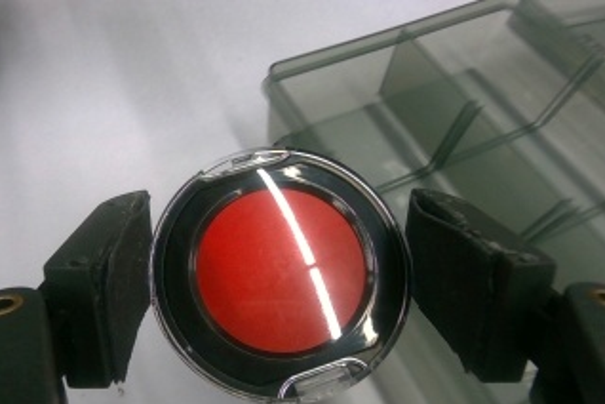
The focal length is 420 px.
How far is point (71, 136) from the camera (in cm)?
19.8
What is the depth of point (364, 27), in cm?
24.0
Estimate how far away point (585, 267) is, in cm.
13.8
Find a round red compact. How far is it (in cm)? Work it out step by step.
Pixel: (280, 256)
Edge pixels: (151, 275), (408, 275)
Size in pixels = 408 - 151 = 257 px
Actual size ≈ 5.4 cm
Depth = focal length × actual size / size in pixels = 420 × 5.4 / 257 = 8.8 cm
